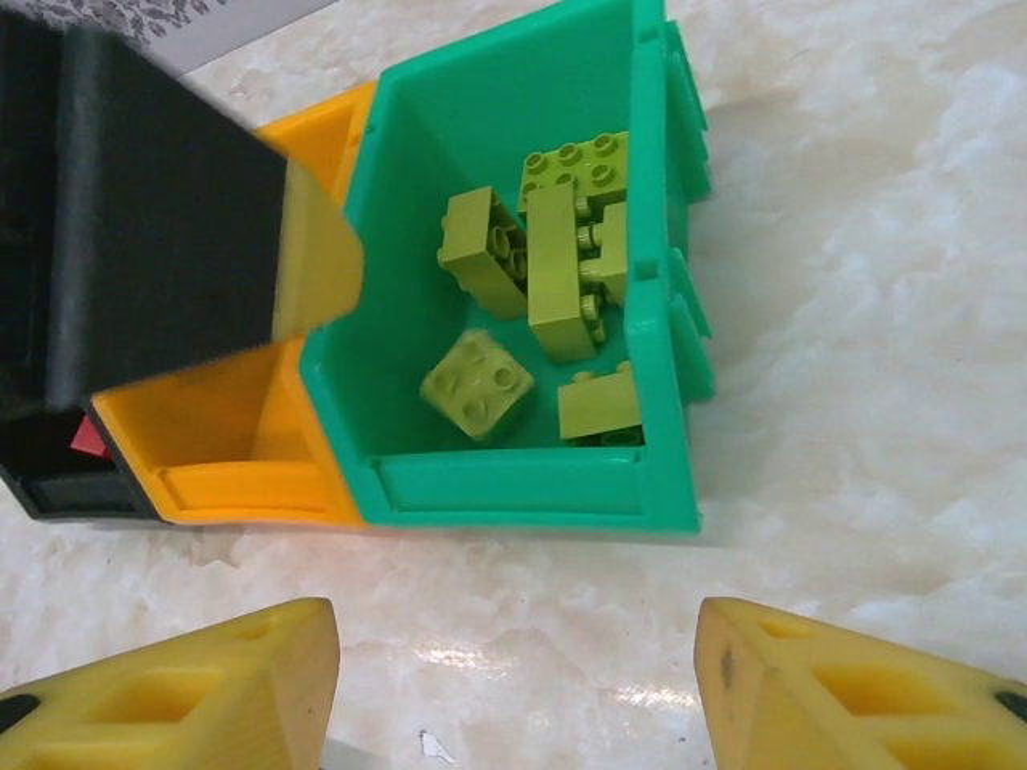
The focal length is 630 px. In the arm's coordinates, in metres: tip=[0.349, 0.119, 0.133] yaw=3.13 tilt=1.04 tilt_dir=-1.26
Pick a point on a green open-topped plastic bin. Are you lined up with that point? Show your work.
Green open-topped plastic bin: at (530, 490)
Where the gripper would land, going straight down: (710, 682)
Gap right in the picture ≈ -0.039 m
Gap up in the picture ≈ 0.055 m
Picture right, in the arm's axes = (cos(yaw), sin(yaw)) = (cos(3.13), sin(3.13)) = (-1.000, 0.012)
Picture up, in the arm's axes = (-sin(yaw), cos(yaw)) = (-0.012, -1.000)
Move = gap right * picture right + gap up * picture up = -0.039 * (-1.000, 0.012) + 0.055 * (-0.012, -1.000) = (0.038, -0.055) m
New position = tip + move = (0.349, 0.119) + (0.038, -0.055) = (0.387, 0.064) m
Length of the move = sqrt(0.038^2 + (-0.055)^2) = 0.067 m
Lined up (within 0.02 m)? 0.067 >= 0.02, so no
